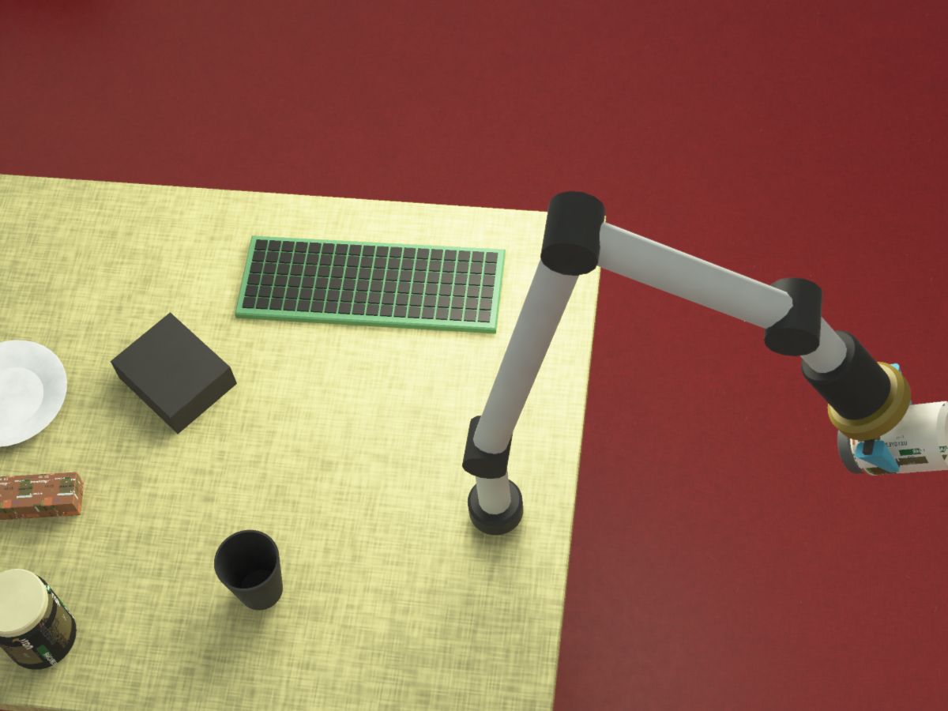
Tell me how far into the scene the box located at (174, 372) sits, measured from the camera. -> 2.06 meters
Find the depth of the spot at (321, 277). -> 2.16 meters
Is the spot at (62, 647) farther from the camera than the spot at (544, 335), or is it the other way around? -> The spot at (62, 647)
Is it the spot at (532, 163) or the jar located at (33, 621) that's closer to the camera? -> The jar located at (33, 621)
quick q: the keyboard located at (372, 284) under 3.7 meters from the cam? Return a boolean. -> True
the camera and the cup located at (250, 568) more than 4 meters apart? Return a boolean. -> False
